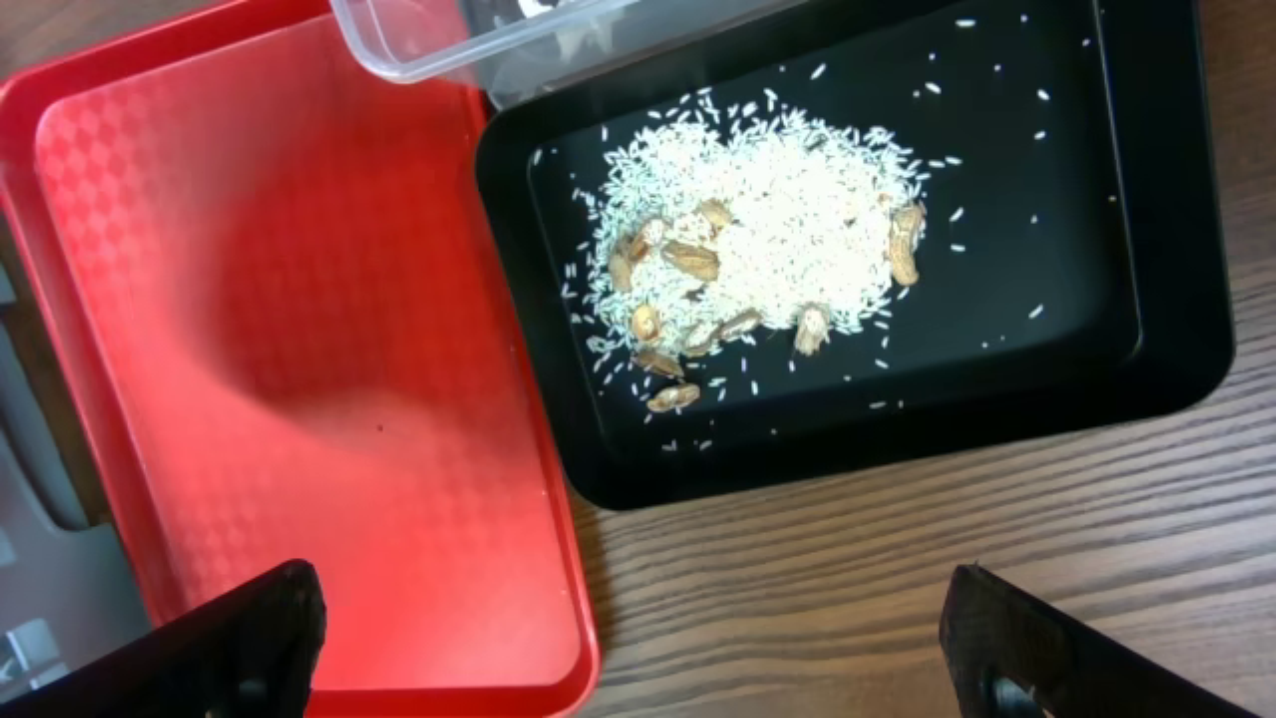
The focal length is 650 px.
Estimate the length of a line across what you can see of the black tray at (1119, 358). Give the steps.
Real size: about 27.3 cm
Edge pixels: (514, 292), (1210, 167)
Size in pixels = sqrt((1210 - 514)^2 + (292 - 167)^2) = 707 px
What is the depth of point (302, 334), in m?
0.361
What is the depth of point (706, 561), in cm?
34.2
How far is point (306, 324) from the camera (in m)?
0.359
